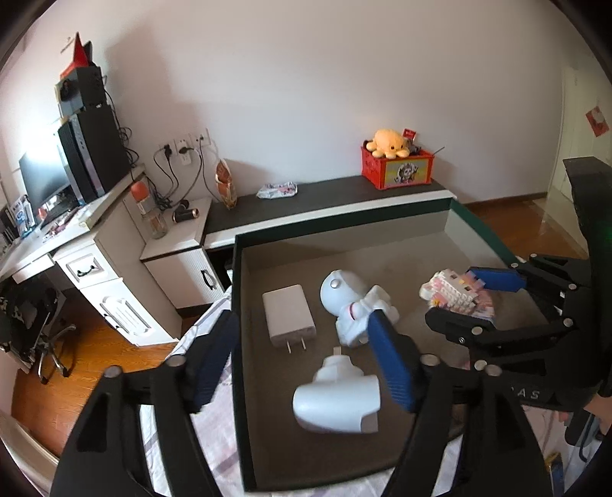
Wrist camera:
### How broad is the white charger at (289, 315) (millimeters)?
About 40 millimeters across.

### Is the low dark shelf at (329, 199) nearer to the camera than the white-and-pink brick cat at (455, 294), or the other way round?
The white-and-pink brick cat, I think.

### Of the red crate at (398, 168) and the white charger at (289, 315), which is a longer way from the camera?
The red crate is further away.

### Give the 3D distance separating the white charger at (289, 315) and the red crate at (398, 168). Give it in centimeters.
The distance is about 101.2 centimeters.

